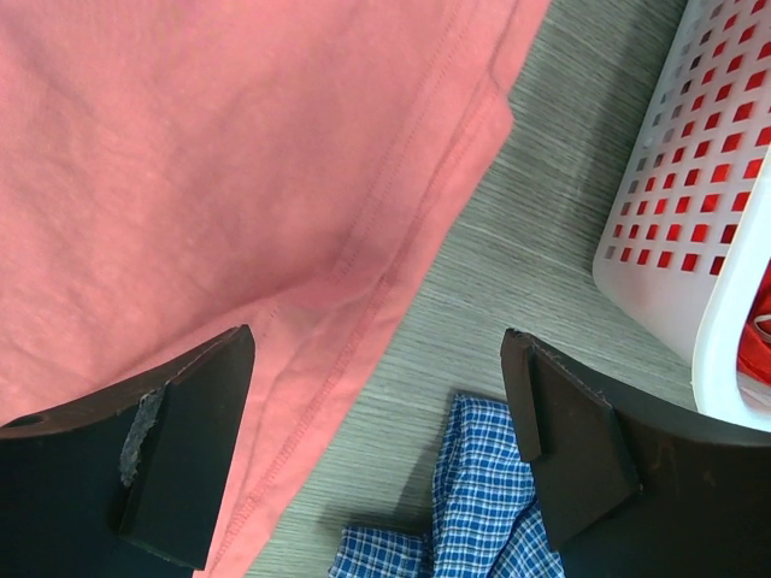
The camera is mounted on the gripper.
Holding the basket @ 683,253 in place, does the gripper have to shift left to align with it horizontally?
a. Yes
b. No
b.
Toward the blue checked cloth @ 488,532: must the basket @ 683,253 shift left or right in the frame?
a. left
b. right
a.
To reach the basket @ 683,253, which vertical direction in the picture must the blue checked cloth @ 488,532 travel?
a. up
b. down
a.
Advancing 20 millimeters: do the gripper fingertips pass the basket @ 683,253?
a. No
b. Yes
a.
